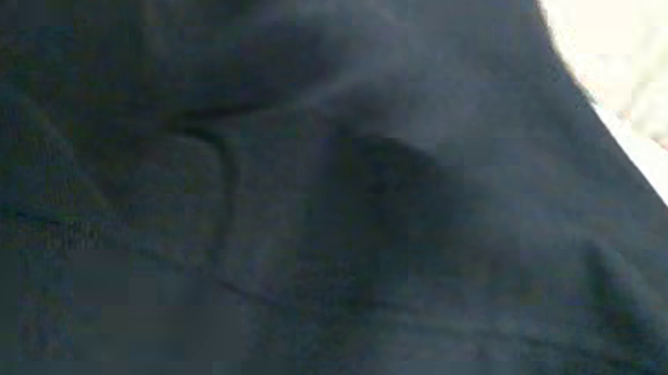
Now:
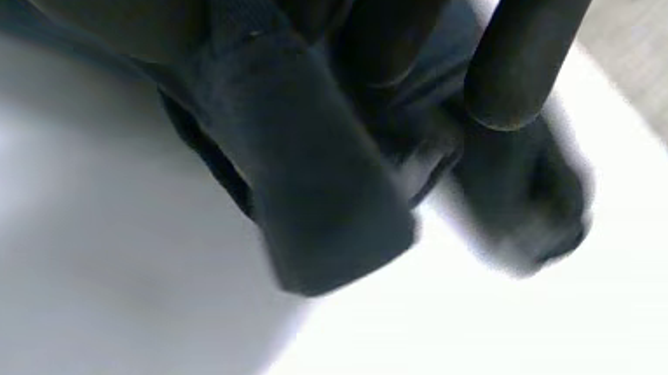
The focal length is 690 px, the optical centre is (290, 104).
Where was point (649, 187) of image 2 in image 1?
out of view
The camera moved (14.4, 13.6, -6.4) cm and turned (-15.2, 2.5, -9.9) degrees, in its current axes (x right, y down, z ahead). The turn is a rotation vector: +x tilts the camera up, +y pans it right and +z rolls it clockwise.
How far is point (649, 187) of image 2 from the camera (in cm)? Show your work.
Same point in image 1: out of view, so can't triangulate
Estimated depth ≈ 46.6 cm
